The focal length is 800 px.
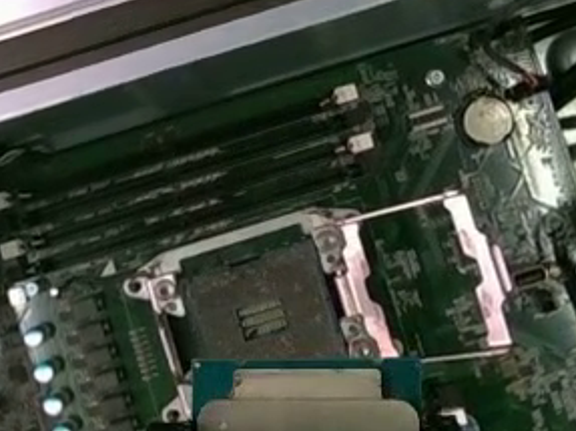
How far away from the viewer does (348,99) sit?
0.318 metres

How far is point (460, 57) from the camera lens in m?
0.335

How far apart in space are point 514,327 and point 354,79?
12.3cm

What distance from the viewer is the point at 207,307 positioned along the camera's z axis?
1.090 ft

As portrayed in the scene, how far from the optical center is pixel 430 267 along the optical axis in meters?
0.336

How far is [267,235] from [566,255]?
0.124 metres

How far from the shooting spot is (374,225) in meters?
0.335

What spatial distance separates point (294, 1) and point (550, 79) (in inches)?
7.94

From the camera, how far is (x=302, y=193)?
1.091 ft

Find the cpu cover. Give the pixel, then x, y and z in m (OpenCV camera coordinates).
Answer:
(482, 265), at (0.069, 0.017, 0.288)

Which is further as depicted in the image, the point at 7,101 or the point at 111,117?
the point at 111,117

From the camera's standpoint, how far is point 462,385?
33.8 centimetres

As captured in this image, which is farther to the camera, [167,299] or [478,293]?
[167,299]

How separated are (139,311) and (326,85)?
0.400ft

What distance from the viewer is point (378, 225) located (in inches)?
13.20

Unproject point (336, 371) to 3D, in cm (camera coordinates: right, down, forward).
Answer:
(1.0, 3.2, 16.6)

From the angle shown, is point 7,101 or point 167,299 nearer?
point 7,101

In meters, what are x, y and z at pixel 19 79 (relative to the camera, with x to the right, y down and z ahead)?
(-0.064, -0.032, 0.184)
